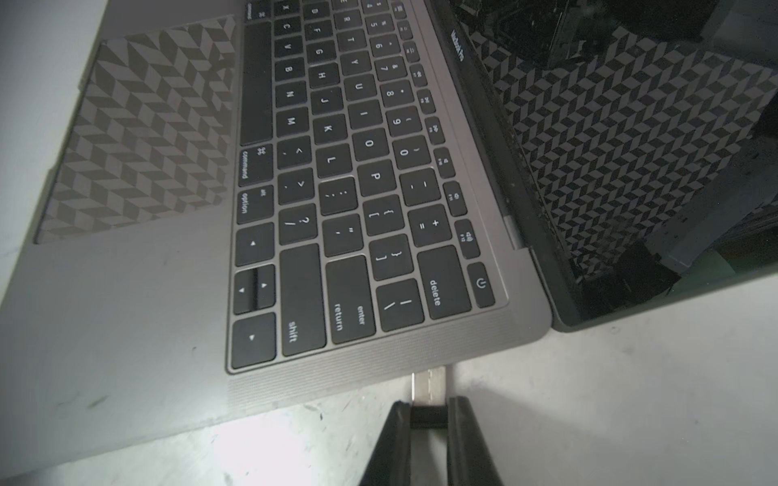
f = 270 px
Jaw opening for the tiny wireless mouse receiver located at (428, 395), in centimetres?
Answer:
Somewhere near 1.2 centimetres.
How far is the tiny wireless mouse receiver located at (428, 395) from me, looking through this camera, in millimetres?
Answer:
Roughly 96 millimetres from the viewpoint.
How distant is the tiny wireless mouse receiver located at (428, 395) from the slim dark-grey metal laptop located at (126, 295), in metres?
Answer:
About 0.123 metres, straight-line.
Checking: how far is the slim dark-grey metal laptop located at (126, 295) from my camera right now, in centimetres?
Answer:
That's 10.8 centimetres.
